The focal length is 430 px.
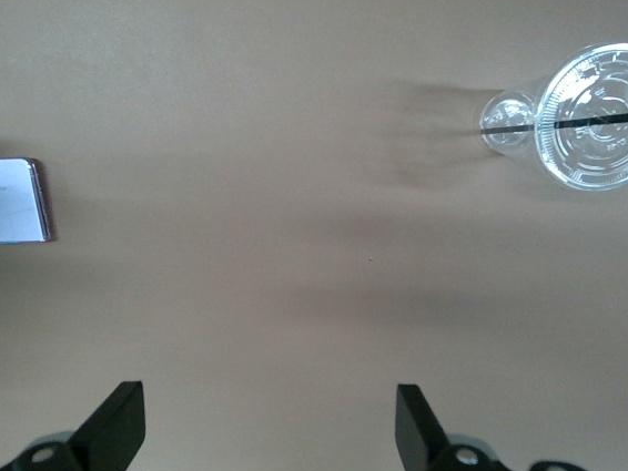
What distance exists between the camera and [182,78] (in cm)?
41.5

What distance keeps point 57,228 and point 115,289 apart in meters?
0.088

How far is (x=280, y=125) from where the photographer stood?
42.9 centimetres

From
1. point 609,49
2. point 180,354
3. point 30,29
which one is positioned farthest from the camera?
point 180,354

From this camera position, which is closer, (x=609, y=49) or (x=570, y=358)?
(x=609, y=49)

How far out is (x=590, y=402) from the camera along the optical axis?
0.517m

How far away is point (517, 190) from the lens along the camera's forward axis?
452mm

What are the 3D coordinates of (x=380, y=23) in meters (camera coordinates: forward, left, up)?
(0.409, -0.063, 0.202)

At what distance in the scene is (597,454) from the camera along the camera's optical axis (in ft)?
1.757

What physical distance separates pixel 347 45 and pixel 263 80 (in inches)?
3.44

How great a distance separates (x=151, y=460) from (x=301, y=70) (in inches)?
19.23

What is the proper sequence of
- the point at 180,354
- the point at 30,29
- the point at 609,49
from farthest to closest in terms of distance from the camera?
1. the point at 180,354
2. the point at 30,29
3. the point at 609,49

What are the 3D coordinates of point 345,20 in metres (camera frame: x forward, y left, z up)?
(0.408, -0.030, 0.204)

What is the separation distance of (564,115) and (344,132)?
197mm

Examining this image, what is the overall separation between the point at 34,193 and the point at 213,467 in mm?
379

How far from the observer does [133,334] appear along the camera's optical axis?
478 mm

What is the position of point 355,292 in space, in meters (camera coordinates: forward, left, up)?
(0.474, -0.046, -0.062)

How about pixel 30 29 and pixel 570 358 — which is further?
pixel 570 358

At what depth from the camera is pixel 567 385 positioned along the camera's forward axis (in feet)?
1.674

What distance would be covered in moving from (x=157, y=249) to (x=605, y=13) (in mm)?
501

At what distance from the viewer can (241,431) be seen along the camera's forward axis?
0.513 meters

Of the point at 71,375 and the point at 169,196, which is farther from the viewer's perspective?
the point at 71,375

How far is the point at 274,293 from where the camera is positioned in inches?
18.55
